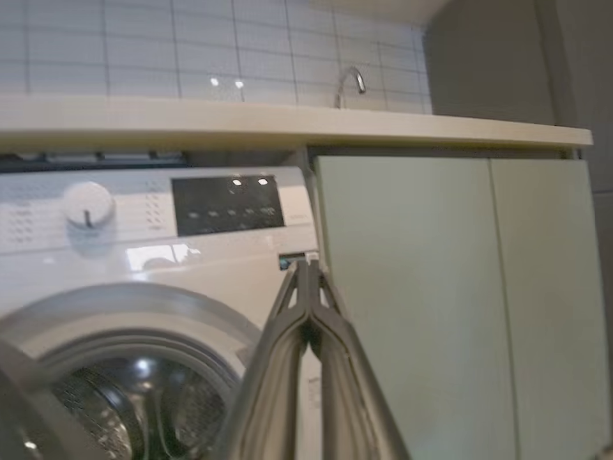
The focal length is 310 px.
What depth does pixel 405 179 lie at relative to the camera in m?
0.535

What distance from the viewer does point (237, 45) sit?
3.081 ft

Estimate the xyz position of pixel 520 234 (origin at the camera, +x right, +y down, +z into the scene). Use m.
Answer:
(0.438, 0.009, 0.630)

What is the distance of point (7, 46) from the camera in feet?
2.443

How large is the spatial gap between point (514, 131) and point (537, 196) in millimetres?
149

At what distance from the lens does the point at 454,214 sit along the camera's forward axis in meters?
0.567

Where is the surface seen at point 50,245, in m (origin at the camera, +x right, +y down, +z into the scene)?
(-0.284, 0.018, 0.343)

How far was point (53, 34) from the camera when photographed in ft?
2.535

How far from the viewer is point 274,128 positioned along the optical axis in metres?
0.496

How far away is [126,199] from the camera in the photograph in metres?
0.391

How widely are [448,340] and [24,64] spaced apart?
3.820 ft

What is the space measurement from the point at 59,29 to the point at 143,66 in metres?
0.222

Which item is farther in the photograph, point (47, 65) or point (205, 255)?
point (47, 65)

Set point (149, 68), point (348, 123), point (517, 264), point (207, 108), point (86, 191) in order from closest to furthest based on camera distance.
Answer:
point (86, 191) < point (207, 108) < point (348, 123) < point (517, 264) < point (149, 68)

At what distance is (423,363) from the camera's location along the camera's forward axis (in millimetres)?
522

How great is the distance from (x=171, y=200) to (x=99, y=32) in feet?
2.441

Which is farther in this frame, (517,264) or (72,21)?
(72,21)

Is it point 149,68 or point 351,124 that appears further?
point 149,68

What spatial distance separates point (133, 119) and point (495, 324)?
0.703m

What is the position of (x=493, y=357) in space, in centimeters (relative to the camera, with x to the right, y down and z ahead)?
(34.9, 23.8, 57.9)

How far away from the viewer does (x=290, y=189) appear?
0.472 m

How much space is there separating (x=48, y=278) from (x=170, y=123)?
250 millimetres

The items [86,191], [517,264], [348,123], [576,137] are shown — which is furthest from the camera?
[576,137]
